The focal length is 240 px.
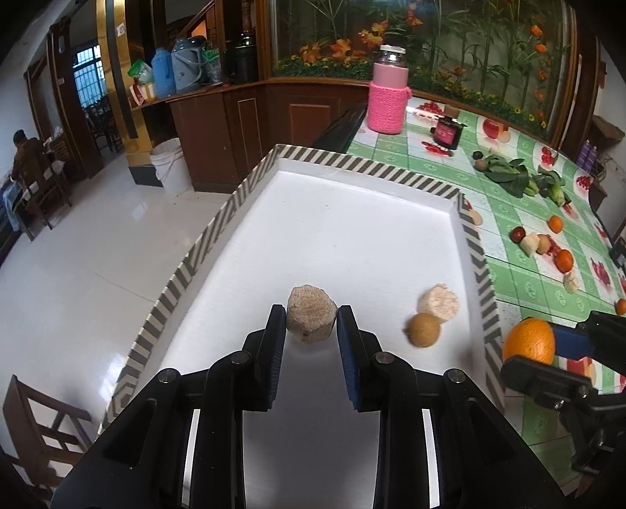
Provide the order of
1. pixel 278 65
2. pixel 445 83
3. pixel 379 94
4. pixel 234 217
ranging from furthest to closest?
pixel 278 65
pixel 445 83
pixel 379 94
pixel 234 217

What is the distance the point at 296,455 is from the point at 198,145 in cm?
158.9

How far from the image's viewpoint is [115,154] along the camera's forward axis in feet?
8.113

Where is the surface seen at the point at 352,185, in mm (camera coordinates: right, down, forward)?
(49, -82, 270)

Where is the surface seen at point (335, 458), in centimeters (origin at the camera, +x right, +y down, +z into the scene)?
(1.5, 11.9, 10.5)

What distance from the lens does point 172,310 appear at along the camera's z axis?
135 millimetres

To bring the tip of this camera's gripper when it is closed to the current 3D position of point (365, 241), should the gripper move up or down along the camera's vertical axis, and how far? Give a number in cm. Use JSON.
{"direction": "up", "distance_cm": 4.8}

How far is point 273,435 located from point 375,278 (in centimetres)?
13.9

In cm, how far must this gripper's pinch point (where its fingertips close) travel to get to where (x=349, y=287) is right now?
6.2

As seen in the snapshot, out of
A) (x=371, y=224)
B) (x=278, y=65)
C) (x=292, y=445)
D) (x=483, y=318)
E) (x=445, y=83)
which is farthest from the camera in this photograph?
(x=278, y=65)

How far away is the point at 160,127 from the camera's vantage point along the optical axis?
1394mm

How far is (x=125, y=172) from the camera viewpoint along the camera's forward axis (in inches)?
78.26

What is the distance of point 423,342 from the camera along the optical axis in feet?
0.464

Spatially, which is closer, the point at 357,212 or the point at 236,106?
the point at 357,212

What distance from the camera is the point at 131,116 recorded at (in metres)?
1.229

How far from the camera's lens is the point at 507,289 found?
187 mm

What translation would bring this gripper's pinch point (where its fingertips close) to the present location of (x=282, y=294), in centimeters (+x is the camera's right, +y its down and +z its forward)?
(-2.0, -0.7, 4.5)

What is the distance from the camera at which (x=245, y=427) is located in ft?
0.377

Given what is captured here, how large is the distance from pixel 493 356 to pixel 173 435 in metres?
0.181

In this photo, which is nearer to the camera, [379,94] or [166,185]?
[379,94]

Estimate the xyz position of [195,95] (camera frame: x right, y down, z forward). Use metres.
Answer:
(-0.636, -0.892, 1.014)

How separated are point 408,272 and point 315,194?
12.7 cm

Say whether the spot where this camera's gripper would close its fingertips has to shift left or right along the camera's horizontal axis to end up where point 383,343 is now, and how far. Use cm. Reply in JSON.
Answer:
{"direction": "right", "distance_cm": 5.1}

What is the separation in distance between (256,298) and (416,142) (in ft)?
1.399

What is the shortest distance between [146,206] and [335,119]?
1.481m

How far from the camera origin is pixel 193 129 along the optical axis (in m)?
1.199

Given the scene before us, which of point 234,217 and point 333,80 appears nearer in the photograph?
point 234,217
